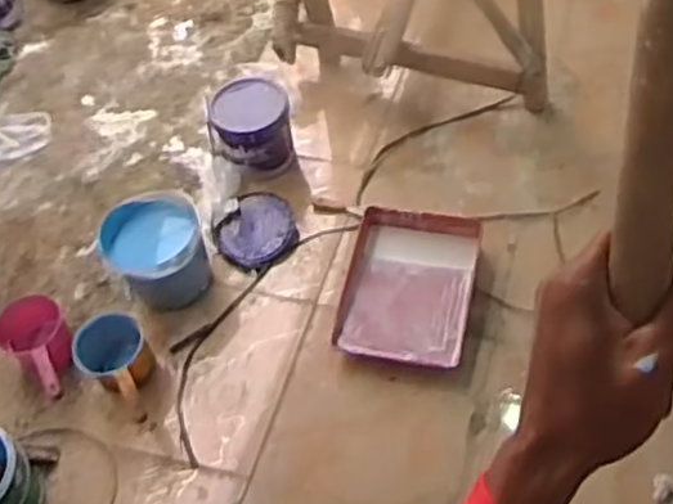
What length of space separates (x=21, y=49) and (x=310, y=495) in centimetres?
153.8

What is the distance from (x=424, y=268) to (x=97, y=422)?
2.436ft

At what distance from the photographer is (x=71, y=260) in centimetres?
200.7

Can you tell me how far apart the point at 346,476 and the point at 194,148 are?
3.112ft

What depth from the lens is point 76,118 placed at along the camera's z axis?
90.74 inches

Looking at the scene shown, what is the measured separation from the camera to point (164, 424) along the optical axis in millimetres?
1791

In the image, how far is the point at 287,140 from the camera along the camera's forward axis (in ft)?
6.809

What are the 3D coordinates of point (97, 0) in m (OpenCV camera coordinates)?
(-0.702, -0.745, 2.582)

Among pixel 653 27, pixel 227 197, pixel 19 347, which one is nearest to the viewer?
pixel 653 27

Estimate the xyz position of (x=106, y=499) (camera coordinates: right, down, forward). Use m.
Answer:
(-0.442, 0.478, 1.737)

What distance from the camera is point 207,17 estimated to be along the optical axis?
2514mm

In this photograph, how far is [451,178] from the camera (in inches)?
81.04

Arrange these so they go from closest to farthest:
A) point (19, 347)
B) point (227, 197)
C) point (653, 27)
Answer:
point (653, 27)
point (19, 347)
point (227, 197)

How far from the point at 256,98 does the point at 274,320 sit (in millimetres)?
516

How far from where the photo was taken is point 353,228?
1999mm

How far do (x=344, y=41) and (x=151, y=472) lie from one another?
3.966 feet

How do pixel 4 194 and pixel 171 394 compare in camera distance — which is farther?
pixel 4 194

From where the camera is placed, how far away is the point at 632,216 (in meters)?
0.387

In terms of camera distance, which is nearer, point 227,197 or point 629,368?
point 629,368

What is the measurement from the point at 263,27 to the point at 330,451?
136.2 centimetres

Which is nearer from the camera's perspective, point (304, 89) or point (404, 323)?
point (404, 323)

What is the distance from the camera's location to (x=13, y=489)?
1.643 meters

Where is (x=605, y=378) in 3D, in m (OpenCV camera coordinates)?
(0.125, 0.059, 0.390)
